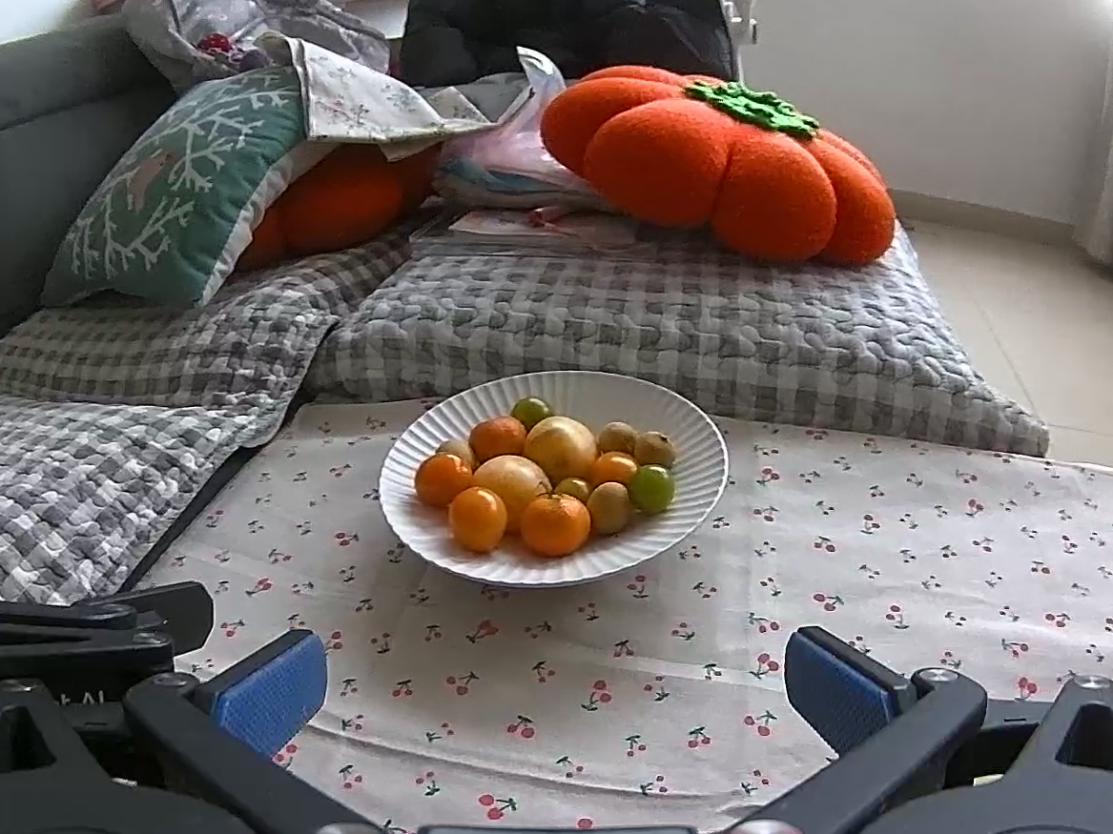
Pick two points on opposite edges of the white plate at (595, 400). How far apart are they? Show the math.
Real size ≈ 20.7 cm
Opposite edges: (381, 479), (726, 479)
Size in the image = 726 − 381 = 345 px
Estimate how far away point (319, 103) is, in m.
0.630
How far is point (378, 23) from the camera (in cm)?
121.8
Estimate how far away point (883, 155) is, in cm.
201.7
